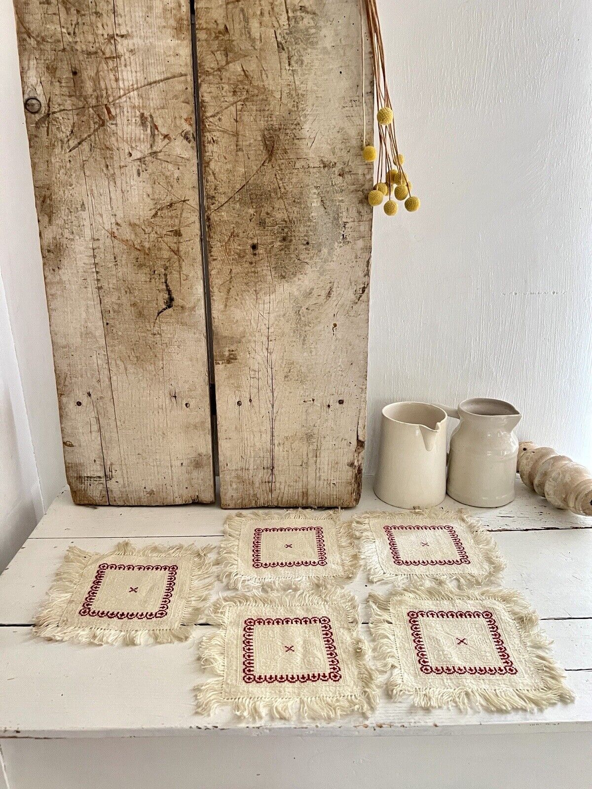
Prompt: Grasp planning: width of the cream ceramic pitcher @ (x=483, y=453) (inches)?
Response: Something like 3.0 inches.

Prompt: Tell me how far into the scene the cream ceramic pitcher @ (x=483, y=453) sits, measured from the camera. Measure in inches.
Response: Estimated at 43.1 inches.

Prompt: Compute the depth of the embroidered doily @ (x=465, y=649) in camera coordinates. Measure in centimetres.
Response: Depth: 88.1 centimetres.

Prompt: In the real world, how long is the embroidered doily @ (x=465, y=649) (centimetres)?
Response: I make the embroidered doily @ (x=465, y=649) about 18.2 centimetres.

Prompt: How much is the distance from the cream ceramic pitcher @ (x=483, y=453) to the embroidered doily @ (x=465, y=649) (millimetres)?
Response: The distance is about 275 millimetres.

